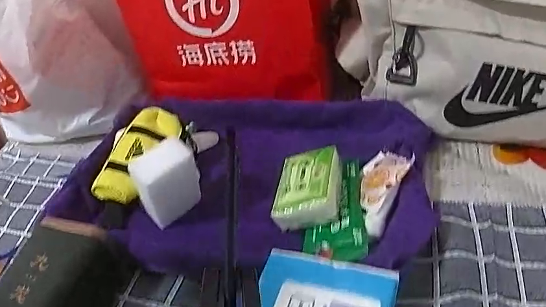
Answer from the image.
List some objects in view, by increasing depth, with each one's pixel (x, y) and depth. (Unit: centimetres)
white sponge cube: [166, 178]; 32.6 cm
green tissue pack: [309, 187]; 32.7 cm
purple towel: [267, 132]; 44.9 cm

